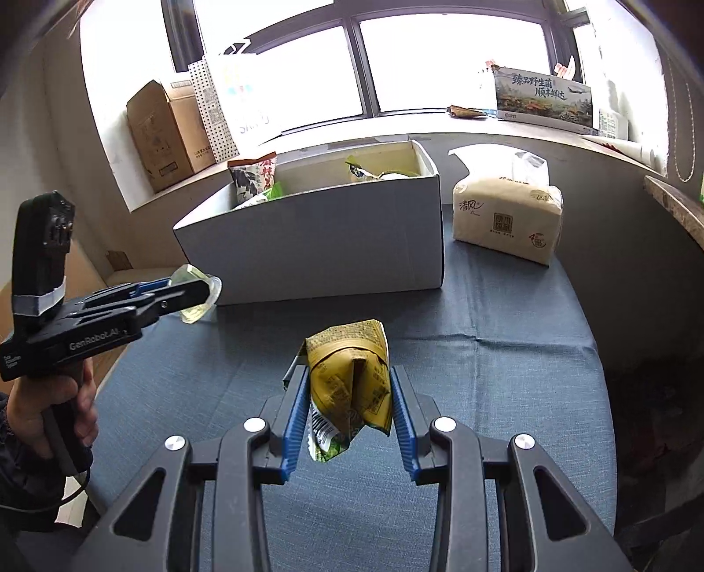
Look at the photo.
[request] Has point column 236, row 344 got more than 10 cm of space between it and the camera?
1) No
2) Yes
[reply] 2
[request] Is the separation between point column 365, row 98 and the camera under 34 cm?
1) Yes
2) No
[reply] 2
[request] Please tell me the depth of point column 303, row 376 as seen from the camera.
1) 20.8 cm
2) 42.8 cm
3) 4.9 cm
4) 10.1 cm
[reply] 4
[request] Give the depth of point column 285, row 100 relative to the camera.
1) 59.7 cm
2) 167.6 cm
3) 84.2 cm
4) 118.8 cm
[reply] 3
[request] how far away is point column 327, row 185 from the camera in this shot
1) 40.4 cm
2) 79.5 cm
[reply] 1
